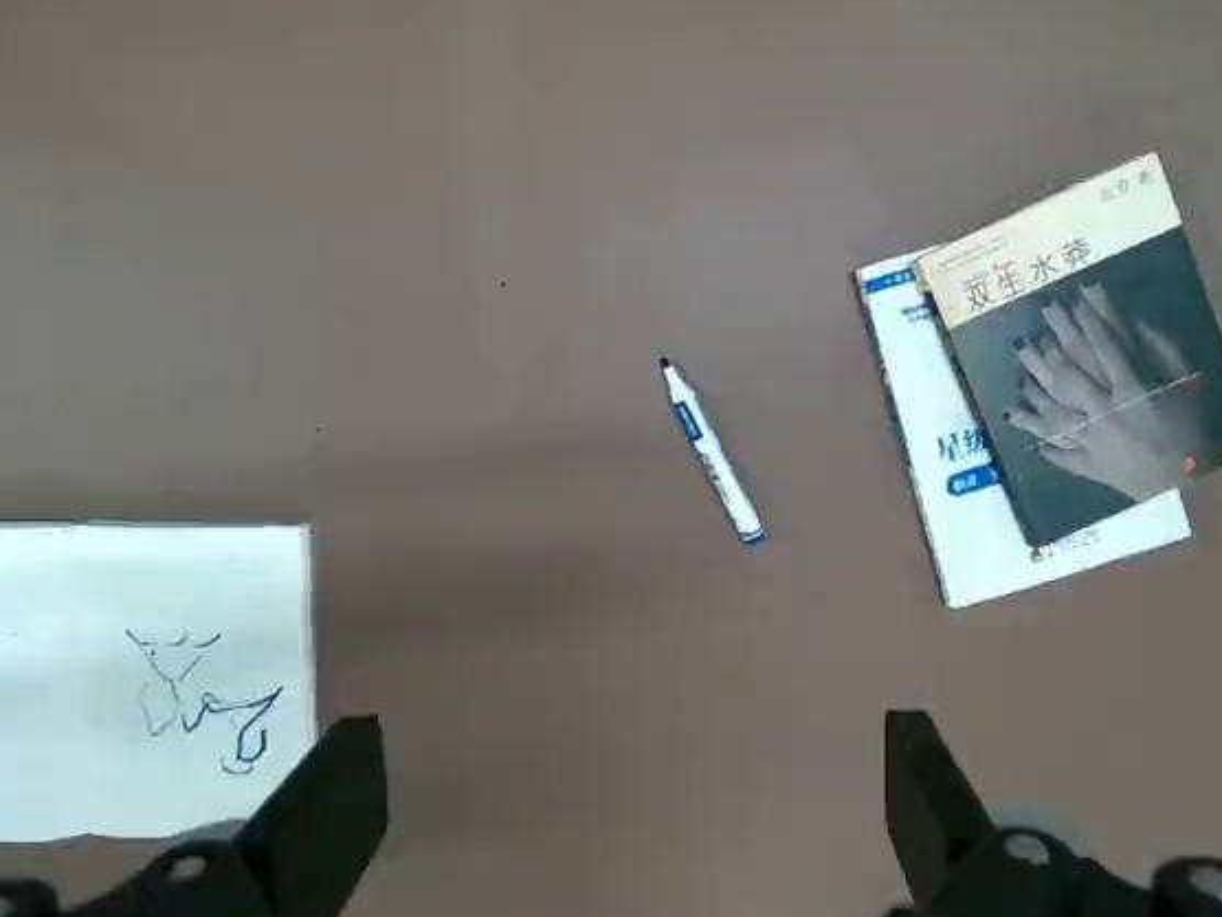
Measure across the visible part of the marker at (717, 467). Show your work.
True size: about 13.6 cm
Edge pixels: (662, 359), (756, 541)
Apparent size = sqrt((756 - 662)^2 + (541 - 359)^2) = 205 px
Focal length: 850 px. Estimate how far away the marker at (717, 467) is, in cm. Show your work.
Distance from the camera = focal length * true size / apparent size = 850 * 13.6 / 205 = 56.4 cm
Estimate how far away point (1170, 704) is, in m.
0.598
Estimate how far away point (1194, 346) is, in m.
0.551
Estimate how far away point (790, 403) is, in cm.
57.0
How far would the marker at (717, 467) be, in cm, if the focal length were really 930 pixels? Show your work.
Distance from the camera = focal length * true size / apparent size = 930 * 13.6 / 205 = 61.7 cm
